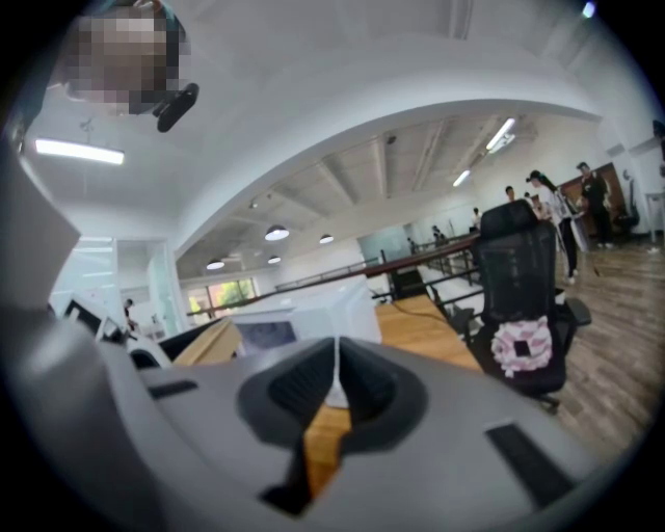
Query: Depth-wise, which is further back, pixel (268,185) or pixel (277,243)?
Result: Pixel (277,243).
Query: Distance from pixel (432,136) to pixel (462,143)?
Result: ~110 centimeters.
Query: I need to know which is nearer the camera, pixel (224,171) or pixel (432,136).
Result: Pixel (224,171).
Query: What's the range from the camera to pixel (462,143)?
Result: ~297 centimeters.
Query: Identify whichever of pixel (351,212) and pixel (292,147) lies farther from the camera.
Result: Pixel (351,212).
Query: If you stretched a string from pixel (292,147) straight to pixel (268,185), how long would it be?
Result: ~51 centimeters.
